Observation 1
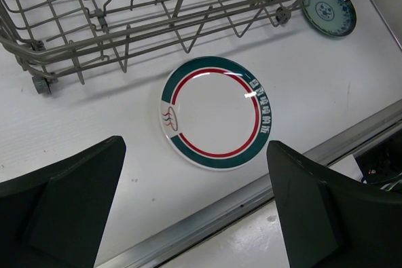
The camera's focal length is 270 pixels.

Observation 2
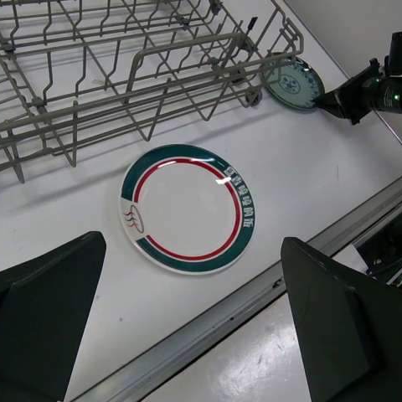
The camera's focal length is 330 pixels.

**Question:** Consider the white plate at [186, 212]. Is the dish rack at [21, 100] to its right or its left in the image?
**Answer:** left

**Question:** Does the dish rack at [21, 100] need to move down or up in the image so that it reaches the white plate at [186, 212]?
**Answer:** down

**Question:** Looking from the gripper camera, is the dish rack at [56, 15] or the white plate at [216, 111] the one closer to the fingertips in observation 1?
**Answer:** the white plate

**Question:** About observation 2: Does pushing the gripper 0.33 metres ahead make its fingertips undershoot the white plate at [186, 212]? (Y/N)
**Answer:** N

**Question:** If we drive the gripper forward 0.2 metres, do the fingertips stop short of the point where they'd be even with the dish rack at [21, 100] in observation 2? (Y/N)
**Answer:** Y

